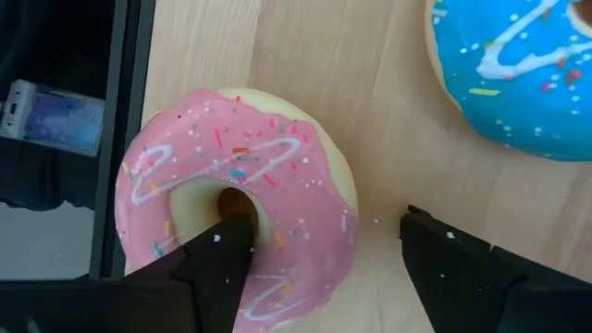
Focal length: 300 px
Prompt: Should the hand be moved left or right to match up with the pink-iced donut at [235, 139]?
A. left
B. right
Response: A. left

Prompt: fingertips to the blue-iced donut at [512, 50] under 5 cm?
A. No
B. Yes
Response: A. No

